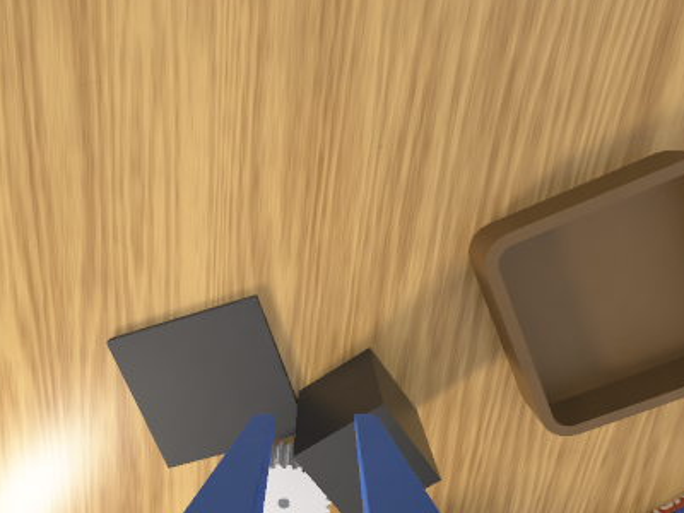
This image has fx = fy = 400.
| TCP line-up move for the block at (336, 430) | 0.008 m to the right / 0.038 m down. |
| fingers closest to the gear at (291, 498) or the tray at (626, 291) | The gear. |
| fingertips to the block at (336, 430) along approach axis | 0.042 m. |
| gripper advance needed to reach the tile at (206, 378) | 0.081 m. |
